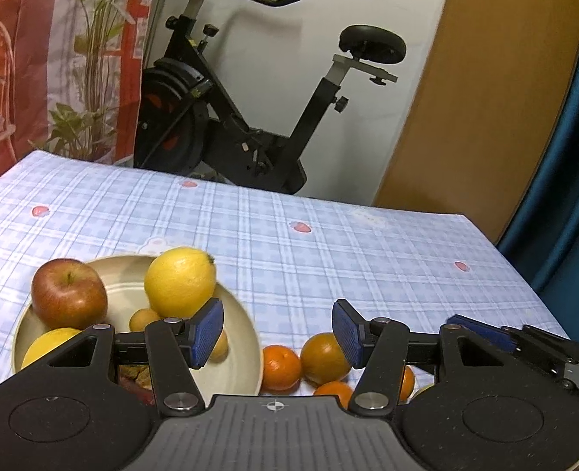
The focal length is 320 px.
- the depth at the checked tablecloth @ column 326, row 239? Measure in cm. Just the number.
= 42.4
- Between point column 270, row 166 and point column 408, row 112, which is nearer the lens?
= point column 408, row 112
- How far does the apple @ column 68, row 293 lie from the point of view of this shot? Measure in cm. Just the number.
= 18.0
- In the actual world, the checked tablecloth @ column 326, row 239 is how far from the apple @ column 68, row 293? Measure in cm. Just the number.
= 31.6
